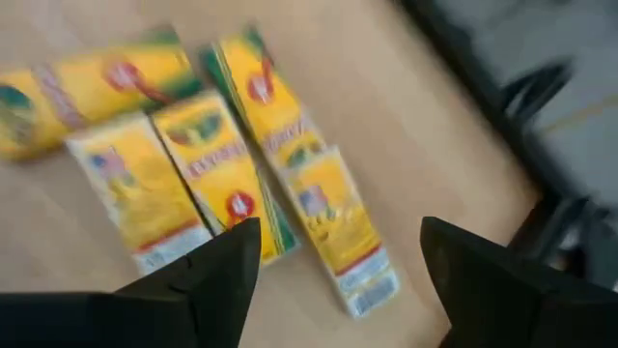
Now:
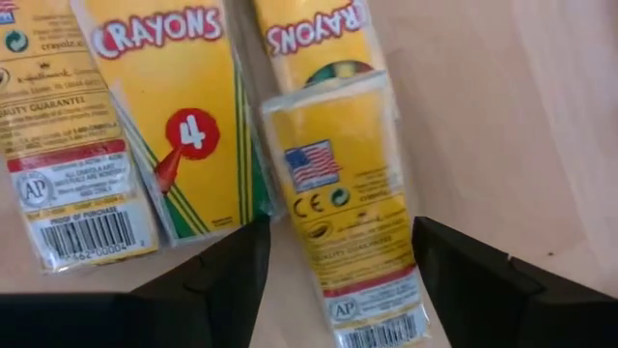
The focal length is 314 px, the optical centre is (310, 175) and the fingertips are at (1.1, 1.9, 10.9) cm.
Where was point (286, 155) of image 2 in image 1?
[299, 200]
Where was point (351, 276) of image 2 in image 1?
[349, 259]
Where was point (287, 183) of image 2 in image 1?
[303, 216]
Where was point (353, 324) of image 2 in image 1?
[357, 290]
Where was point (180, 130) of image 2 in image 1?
[233, 205]
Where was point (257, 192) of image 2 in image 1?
[285, 236]
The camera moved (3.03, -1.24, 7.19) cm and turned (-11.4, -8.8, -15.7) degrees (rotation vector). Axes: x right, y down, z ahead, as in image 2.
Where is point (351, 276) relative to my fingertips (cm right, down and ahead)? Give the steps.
In image 1: (349, 259)
Lens distortion: small
Corrected for the turn = (349, 259) rotated by (11.4, 8.8, 15.7) degrees = (381, 210)
Parallax in y = 210 - 276 = -66 px
Pixels from centre = 210 - 175 = 35 px
Depth = (focal length * move down - pixels from centre * move ahead) / parallax = (314 * (-1.24) - 35 * 7.19) / (-66) = (-389.36 - 251.65) / (-66) = -641.01 / (-66) = 9.7 cm
Right of the camera = (x - centre x) * depth / focal length = (351 - 310) * 9.7 / 314 = 1.3 cm
Down from the camera = (y - centre y) * depth / focal length = (276 - 175) * 9.7 / 314 = 3.1 cm
Offset = (right, down, depth) - fingertips = (1.3, 3.1, 9.7) - (1.1, 1.9, 10.9) = (0.2, 1.2, -1.2) cm
Between the fingers? yes
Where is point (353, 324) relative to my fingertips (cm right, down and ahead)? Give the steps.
In image 1: (357, 290)
Lens distortion: small
Corrected for the turn = (357, 290) rotated by (11.4, 8.8, 15.7) degrees = (379, 240)
Parallax in y = 240 - 324 = -84 px
Pixels from centre = 240 - 175 = 65 px
Depth = (focal length * move down - pixels from centre * move ahead) / parallax = (314 * (-1.24) - 65 * 7.19) / (-84) = (-389.36 - 467.35) / (-84) = -856.71 / (-84) = 10.2 cm
Right of the camera = (x - centre x) * depth / focal length = (353 - 310) * 10.2 / 314 = 1.4 cm
Down from the camera = (y - centre y) * depth / focal length = (324 - 175) * 10.2 / 314 = 4.8 cm
Offset = (right, down, depth) - fingertips = (1.4, 4.8, 10.2) - (1.1, 1.9, 10.9) = (0.3, 2.9, -0.7) cm
Between the fingers? no
